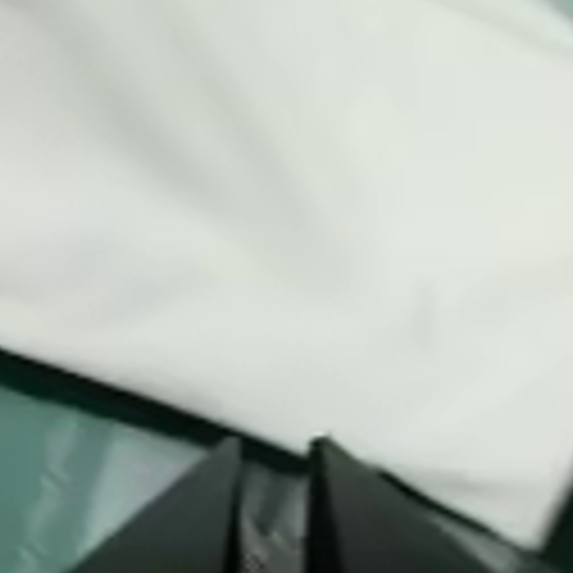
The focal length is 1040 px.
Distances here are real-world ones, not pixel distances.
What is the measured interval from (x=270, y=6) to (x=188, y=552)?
295 mm

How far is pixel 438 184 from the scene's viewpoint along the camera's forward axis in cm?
42.9

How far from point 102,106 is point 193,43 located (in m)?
0.04

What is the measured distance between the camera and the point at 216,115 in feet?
1.34

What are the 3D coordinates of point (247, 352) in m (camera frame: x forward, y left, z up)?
(0.443, 0.016, -0.028)

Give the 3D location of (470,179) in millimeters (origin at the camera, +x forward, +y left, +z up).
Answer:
(430, -76, 44)

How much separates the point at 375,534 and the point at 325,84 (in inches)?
11.26

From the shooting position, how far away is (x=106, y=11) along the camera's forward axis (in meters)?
0.39

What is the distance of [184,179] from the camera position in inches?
16.38

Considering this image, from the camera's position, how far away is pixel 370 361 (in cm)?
44.9

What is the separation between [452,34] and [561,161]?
0.07m

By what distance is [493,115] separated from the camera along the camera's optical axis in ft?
1.39

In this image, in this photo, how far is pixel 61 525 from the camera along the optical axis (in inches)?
18.22

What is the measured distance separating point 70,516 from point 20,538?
2.5cm

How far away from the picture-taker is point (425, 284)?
441 mm

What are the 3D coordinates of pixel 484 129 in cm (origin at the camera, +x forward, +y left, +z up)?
(42.4, -8.0, 6.4)

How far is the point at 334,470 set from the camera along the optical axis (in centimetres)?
17.7

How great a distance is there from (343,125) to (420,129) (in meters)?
0.03
